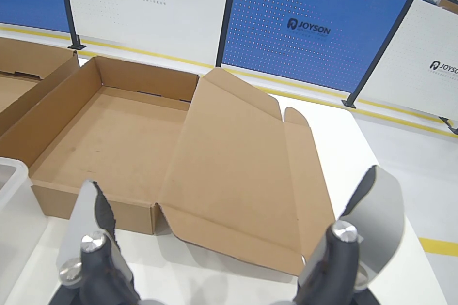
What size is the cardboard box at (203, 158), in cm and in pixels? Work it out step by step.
Physical size ≈ 48.1 cm
Opposite edges: (24, 115), (326, 188)
Size in pixels = √((326 - 24)² + (188 - 115)²) = 311 px
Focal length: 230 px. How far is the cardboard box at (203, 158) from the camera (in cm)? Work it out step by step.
Distance = focal length · physical size / size in pixels = 230 · 48.1 / 311 = 35.6 cm
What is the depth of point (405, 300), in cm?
29.2
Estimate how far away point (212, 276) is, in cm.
27.5
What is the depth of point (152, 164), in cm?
37.3
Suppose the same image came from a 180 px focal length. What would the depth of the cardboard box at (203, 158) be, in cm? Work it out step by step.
Distance = focal length · physical size / size in pixels = 180 · 48.1 / 311 = 27.8 cm
